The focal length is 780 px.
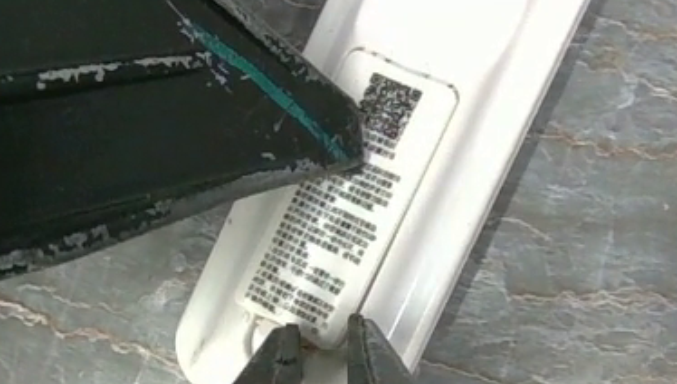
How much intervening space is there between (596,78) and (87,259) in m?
0.123

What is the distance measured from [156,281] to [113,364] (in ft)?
0.074

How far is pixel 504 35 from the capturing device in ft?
0.505

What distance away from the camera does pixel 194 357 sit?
162 millimetres

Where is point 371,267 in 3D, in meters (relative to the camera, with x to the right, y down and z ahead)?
(0.006, 0.015, 0.151)

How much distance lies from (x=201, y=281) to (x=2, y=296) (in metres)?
0.060

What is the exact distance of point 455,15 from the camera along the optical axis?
156 mm

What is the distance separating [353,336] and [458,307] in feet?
0.134

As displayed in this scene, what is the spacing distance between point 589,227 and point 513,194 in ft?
0.056

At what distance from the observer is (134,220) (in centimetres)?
11.3

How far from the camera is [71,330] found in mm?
186

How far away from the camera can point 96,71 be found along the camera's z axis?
0.375 ft

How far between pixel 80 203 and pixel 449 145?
0.072 meters

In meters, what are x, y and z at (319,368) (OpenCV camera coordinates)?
(-0.004, 0.035, 0.154)

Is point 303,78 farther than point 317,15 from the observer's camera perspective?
No

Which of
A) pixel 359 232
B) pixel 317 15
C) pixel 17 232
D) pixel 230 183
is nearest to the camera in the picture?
pixel 17 232

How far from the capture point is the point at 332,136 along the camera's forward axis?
14.5 cm

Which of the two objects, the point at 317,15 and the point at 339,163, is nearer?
the point at 339,163

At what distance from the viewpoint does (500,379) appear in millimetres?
165

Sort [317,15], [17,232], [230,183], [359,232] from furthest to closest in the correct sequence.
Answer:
[317,15] > [359,232] > [230,183] > [17,232]

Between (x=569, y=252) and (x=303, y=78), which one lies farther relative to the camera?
(x=569, y=252)

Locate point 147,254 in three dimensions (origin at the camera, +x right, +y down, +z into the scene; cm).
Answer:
(-4.5, 1.5, 18.4)

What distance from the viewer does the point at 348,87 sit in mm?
159
